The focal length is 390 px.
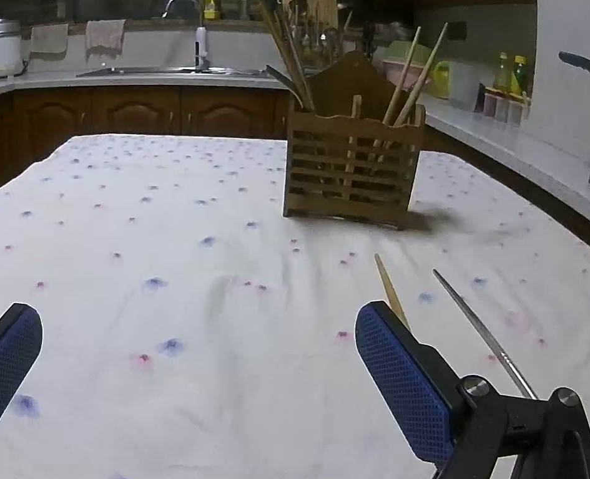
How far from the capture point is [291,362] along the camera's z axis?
23.3 cm

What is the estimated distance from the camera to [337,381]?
0.22 meters

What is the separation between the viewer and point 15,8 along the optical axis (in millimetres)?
1477

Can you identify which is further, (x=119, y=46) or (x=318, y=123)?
(x=119, y=46)

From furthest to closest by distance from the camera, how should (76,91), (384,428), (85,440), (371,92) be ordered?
(76,91), (371,92), (384,428), (85,440)

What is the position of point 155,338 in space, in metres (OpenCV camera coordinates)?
(-0.086, 0.065, 0.229)

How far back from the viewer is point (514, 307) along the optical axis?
0.31 metres

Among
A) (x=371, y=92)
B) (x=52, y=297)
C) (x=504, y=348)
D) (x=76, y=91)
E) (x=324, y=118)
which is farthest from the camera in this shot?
(x=76, y=91)

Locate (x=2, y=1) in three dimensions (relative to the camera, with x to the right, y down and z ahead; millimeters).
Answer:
(-1621, -1387, 1430)

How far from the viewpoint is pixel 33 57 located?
1497 mm

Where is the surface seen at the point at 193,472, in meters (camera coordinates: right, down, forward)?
(-0.040, 0.112, 0.154)

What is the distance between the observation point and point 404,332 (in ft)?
0.33

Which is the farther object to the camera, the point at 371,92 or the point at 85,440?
the point at 371,92

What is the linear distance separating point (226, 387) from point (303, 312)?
0.09 meters

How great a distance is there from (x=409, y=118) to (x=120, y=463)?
40.2 cm

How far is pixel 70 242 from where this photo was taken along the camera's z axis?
0.31m

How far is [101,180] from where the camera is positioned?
44.4 cm

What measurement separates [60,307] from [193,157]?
0.38 meters

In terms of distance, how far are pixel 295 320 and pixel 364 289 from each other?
7.4cm

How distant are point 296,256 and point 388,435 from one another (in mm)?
193

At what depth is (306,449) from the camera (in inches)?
6.99

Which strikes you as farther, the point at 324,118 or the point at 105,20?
the point at 105,20

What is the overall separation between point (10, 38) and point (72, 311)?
1.76m
